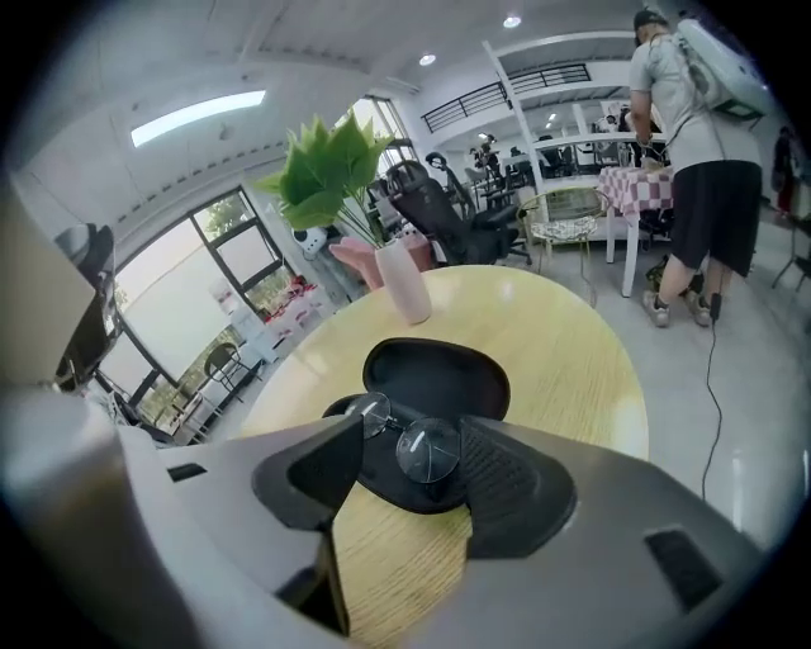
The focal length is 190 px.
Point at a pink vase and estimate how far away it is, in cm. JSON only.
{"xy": [401, 275], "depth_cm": 25.9}
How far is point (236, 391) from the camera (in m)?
2.12
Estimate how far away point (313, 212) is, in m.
0.18
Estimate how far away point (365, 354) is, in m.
0.30
